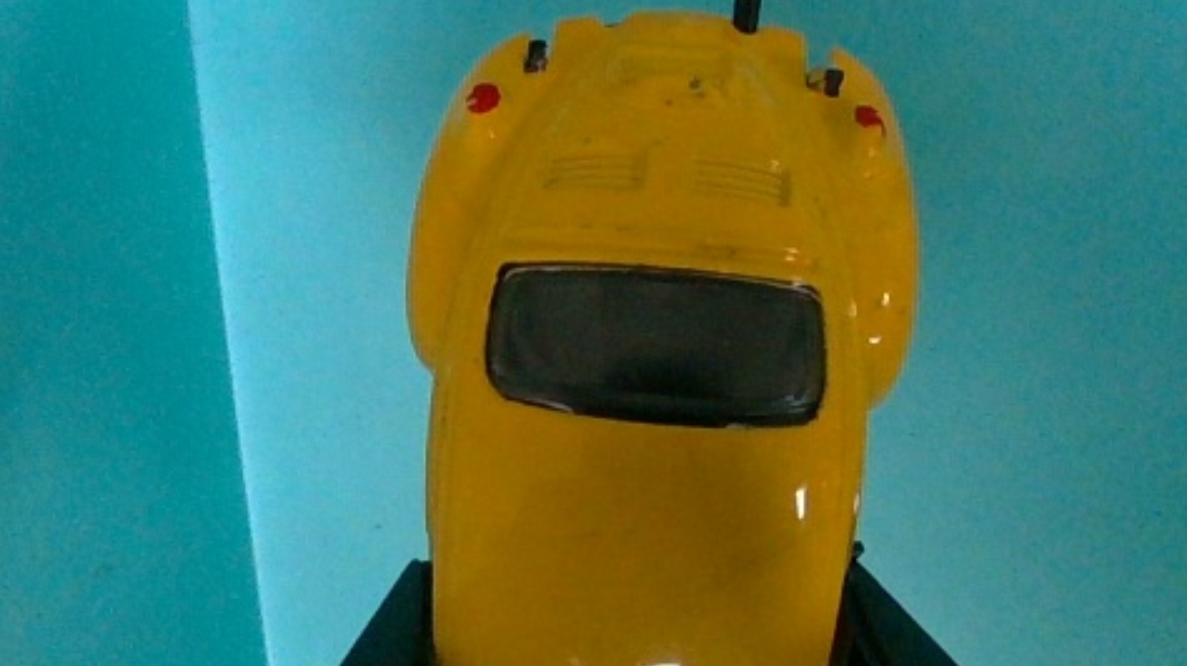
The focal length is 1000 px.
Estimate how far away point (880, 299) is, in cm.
8.6
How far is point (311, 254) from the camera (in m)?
0.227
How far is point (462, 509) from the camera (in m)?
0.082
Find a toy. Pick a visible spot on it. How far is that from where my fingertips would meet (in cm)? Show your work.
Where the fingertips would meet: pixel (607, 573), depth ≈ 10.2 cm
Toy: pixel (662, 476), depth ≈ 7.9 cm
Forward = object depth − fingertip depth = 7.9 − 10.2 = -2.3 cm
Right of the fingertips ≈ 0.2 cm
Down from the fingertips ≈ -1.2 cm
Total distance = √(forward² + right² + down²) = √((-2.3)² + 0.2² + (-1.2)²) = 2.6 cm
